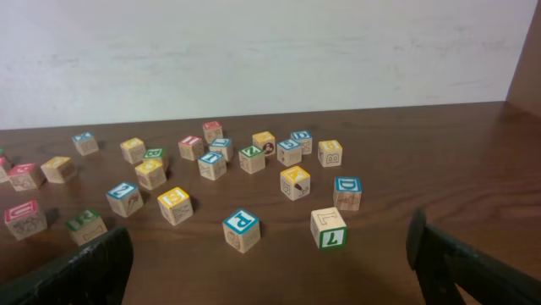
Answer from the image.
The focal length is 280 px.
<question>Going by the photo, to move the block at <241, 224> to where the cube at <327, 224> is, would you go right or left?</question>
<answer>right</answer>
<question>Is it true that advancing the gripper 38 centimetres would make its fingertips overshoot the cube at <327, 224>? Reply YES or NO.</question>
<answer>YES</answer>
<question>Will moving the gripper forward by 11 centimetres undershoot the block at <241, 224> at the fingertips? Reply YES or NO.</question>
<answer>YES</answer>
